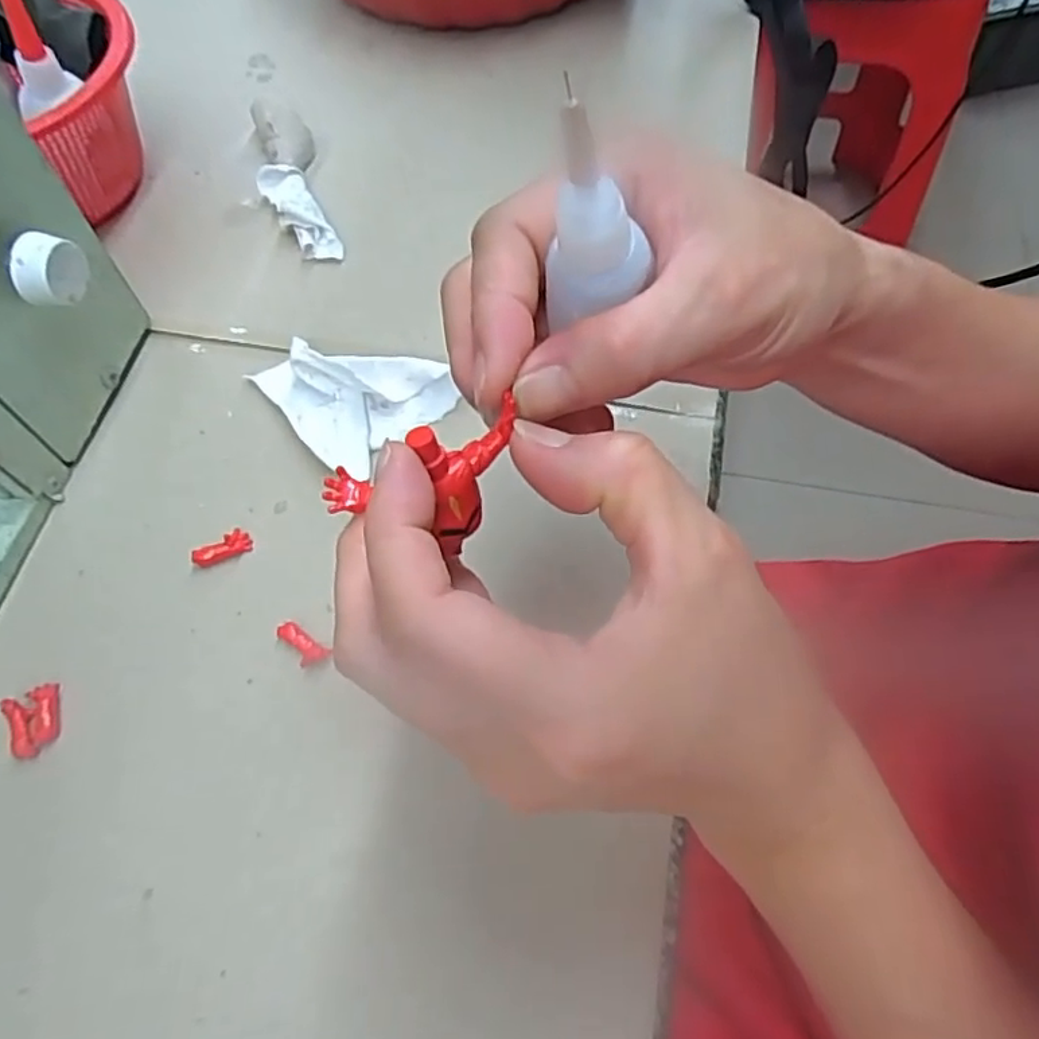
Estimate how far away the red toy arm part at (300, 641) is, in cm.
29.0
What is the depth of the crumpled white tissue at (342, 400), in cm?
33.9
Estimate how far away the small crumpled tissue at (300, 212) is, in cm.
40.0
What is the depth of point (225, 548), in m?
0.306
